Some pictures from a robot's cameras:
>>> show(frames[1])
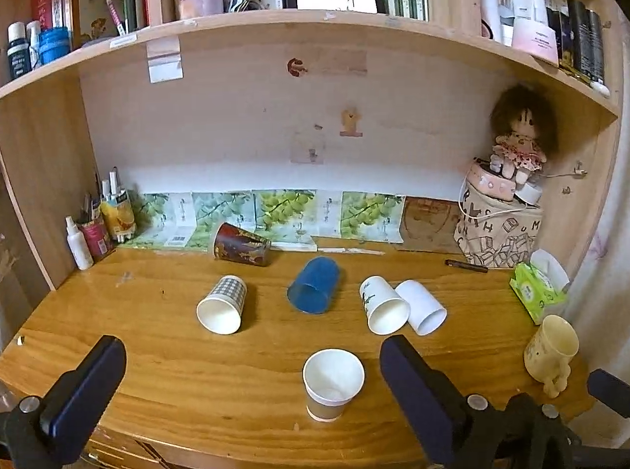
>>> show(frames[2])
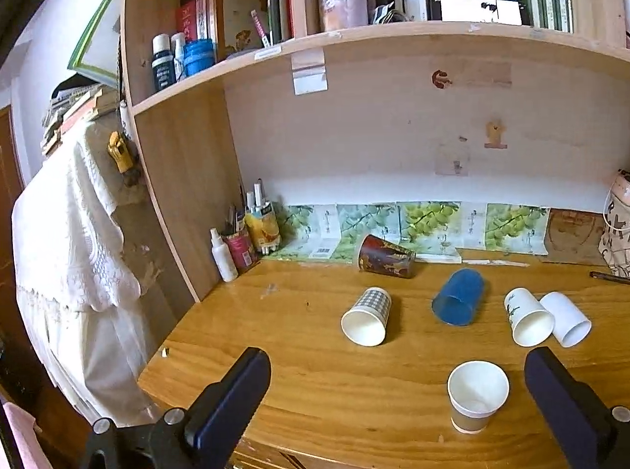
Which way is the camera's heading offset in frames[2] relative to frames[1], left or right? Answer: Left
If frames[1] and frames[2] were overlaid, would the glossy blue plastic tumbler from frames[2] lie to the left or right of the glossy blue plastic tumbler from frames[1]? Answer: Right
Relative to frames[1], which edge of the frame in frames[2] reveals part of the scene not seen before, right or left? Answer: Left
